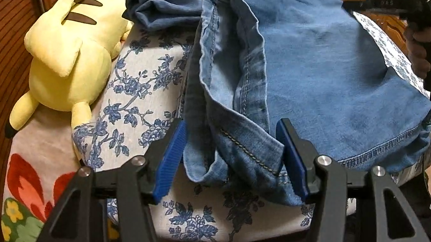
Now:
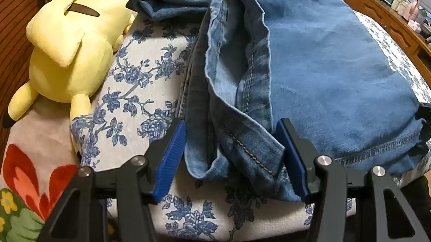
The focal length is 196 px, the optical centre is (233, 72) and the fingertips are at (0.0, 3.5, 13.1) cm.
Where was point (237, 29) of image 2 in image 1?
[230, 37]
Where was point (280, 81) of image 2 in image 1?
[273, 88]
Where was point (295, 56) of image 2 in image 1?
[288, 61]
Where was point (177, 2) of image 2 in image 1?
[172, 12]
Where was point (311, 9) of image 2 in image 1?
[305, 12]
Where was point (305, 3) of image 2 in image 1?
[298, 7]
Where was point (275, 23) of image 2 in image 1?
[267, 29]
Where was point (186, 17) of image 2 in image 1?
[182, 26]
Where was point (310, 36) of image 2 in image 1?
[303, 40]
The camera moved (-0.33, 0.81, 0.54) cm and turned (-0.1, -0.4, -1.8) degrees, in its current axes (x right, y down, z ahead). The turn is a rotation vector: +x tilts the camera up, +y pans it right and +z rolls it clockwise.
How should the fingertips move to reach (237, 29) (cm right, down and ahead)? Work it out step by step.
Match in image 1: (230, 37)
Lens distortion: small
Corrected for the turn = (230, 37) rotated by (0.1, 0.4, 1.8) degrees = (232, 37)
Disparity in y = 37 − 29 = 8 px, too small to triangulate
Depth by eye ≈ 15.7 cm
Right of the camera = (x − centre x) × depth / focal length = (237 − 233) × 15.7 / 196 = 0.3 cm
Down from the camera = (y − centre y) × depth / focal length = (29 − 72) × 15.7 / 196 = -3.4 cm
Offset = (right, down, depth) − fingertips = (0.3, -3.4, 15.7) − (0.0, 3.5, 13.1) = (0.3, -6.9, 2.6) cm
Would closing now pinch that exact spot? no
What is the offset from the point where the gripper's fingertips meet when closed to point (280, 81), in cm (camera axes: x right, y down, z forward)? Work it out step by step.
Match in image 1: (273, 88)
Lens distortion: small
Corrected for the turn = (273, 88) rotated by (0.1, 0.4, 1.8) degrees = (274, 89)
Disparity in y = 89 − 81 = 8 px, too small to triangulate
Depth by eye ≈ 17.2 cm
Right of the camera ≈ 4.3 cm
Down from the camera ≈ 0.7 cm
Offset = (right, down, depth) − fingertips = (4.3, 0.7, 17.2) − (0.0, 3.5, 13.1) = (4.3, -2.8, 4.1) cm
Would closing now pinch that exact spot? no
